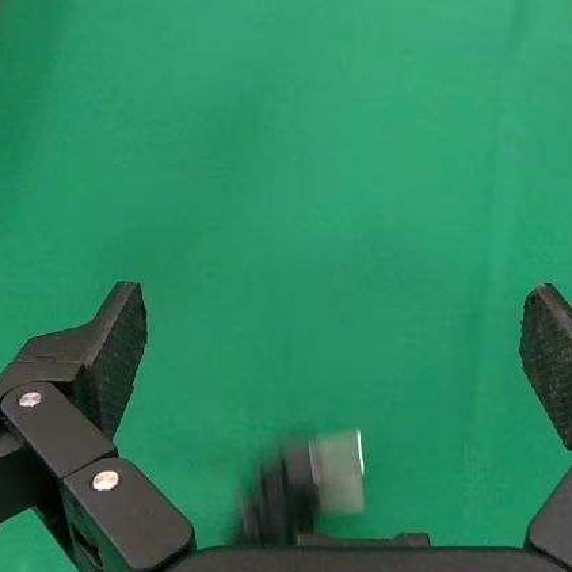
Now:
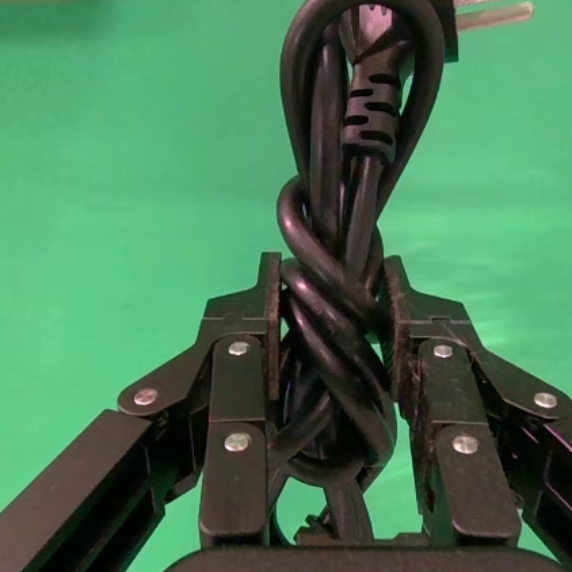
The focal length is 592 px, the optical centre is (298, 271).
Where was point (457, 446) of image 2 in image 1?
on the gripper
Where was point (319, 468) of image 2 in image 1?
moved
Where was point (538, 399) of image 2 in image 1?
on the gripper
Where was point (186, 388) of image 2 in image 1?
on the gripper
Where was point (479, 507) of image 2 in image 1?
on the gripper
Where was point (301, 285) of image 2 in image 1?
moved
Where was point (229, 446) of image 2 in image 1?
on the gripper
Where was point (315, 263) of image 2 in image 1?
moved
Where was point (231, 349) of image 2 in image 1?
on the gripper
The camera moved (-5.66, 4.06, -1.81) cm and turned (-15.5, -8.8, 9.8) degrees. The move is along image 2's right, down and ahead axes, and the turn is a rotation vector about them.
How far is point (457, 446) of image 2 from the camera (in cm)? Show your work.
Same point in image 1: it moves with the camera, so can't triangulate
Depth by eye ≈ 9.4 cm
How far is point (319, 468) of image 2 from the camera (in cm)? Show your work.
Same point in image 1: it moved, so can't triangulate
Depth by eye ≈ 14.8 cm
